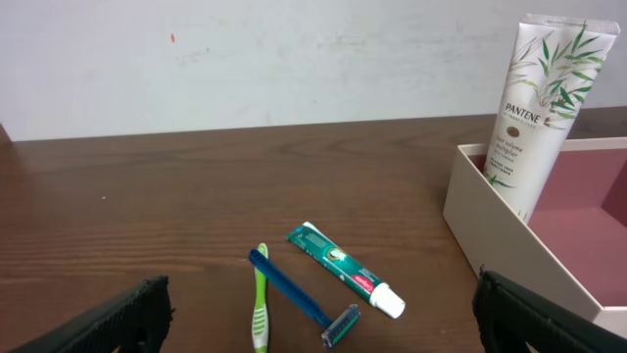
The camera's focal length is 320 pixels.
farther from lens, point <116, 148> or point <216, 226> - point <116, 148>
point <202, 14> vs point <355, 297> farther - point <202, 14>
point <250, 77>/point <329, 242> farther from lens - point <250, 77>
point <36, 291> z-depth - 30 cm
